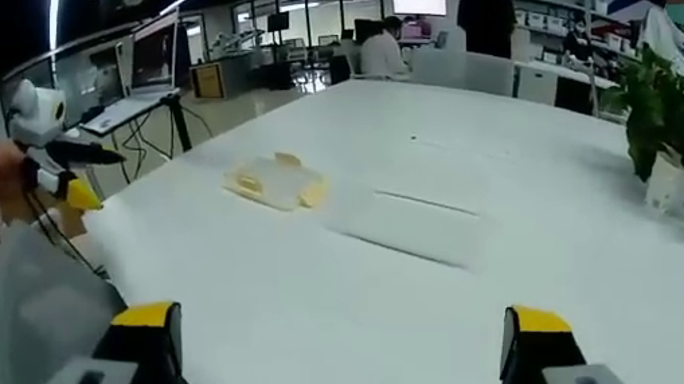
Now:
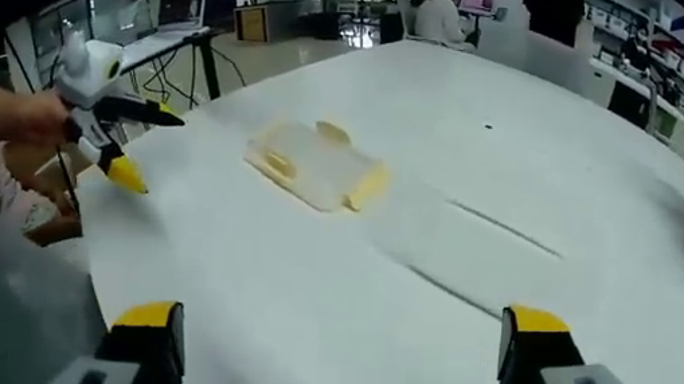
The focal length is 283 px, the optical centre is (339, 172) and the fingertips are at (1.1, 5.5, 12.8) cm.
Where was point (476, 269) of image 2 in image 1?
[408, 232]
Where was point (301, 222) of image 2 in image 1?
[268, 222]
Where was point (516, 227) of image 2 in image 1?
[441, 201]
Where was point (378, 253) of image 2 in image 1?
[328, 231]
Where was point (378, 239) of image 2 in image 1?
[328, 223]
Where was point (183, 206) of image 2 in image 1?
[170, 230]
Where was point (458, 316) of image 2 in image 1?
[399, 263]
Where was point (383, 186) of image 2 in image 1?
[328, 190]
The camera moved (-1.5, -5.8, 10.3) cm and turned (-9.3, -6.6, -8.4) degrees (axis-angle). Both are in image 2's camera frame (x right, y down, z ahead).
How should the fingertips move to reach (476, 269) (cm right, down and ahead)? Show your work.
Match in image 1: (408, 232)
Lens distortion: too large to triangulate
Depth ≈ 23.1 cm
Right of the camera ≈ 12.8 cm
Down from the camera ≈ 9.0 cm
Offset = (right, down, depth) - fingertips = (12.8, 9.0, 23.1) - (1.1, 5.5, 12.8) = (11.7, 3.5, 10.3) cm
Between the fingers? no
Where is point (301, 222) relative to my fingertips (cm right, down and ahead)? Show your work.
Match in image 1: (268, 222)
Lens distortion: small
Corrected for the turn = (268, 222) rotated by (9.3, 6.6, 8.4) degrees = (299, 167)
Parallax in y = 167 - 222 = -55 px
Pixels from centre = 167 - 172 = -5 px
Depth = (focal length * move down - pixels from centre * move ahead) / parallax = (283 * (-5.8) - (-5) * 10.3) / (-55) = (-1641.4 - (-51.5)) / (-55) = -1589.9 / (-55) = 28.9 cm
Right of the camera = (x - centre x) * depth / focal length = (301 - 339) * 28.9 / 283 = -3.9 cm
Down from the camera = (y - centre y) * depth / focal length = (222 - 172) * 28.9 / 283 = 5.1 cm
Offset = (right, down, depth) - fingertips = (-3.9, 5.1, 28.9) - (1.1, 5.5, 12.8) = (-5.0, -0.4, 16.1) cm
Between the fingers? no
